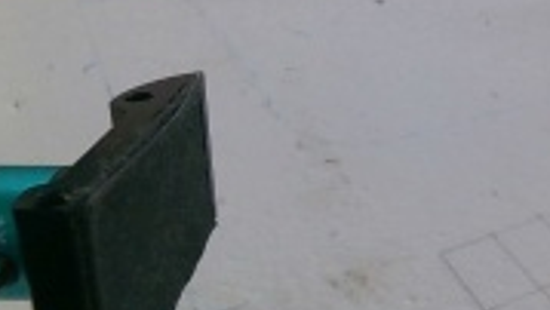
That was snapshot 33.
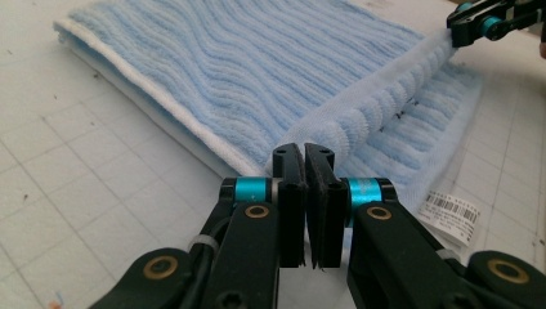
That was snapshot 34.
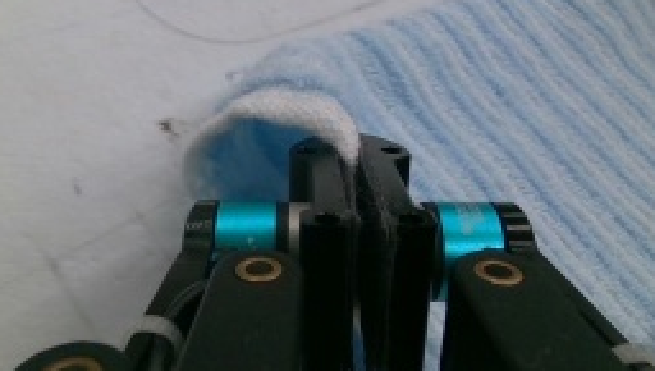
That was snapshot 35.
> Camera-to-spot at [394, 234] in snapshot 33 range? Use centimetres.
20.7cm
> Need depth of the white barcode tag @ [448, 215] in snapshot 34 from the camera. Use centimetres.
15.2cm
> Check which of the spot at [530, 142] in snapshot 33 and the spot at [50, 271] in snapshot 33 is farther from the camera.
The spot at [530, 142] in snapshot 33
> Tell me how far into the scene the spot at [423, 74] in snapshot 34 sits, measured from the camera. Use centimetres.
21.0cm
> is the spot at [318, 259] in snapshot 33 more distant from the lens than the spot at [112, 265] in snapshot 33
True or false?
True
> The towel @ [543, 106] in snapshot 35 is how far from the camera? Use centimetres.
19.5cm
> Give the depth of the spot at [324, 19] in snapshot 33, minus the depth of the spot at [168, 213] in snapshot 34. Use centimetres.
20.4cm
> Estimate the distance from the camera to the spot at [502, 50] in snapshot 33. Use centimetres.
30.2cm
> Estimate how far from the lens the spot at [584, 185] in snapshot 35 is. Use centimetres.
18.0cm
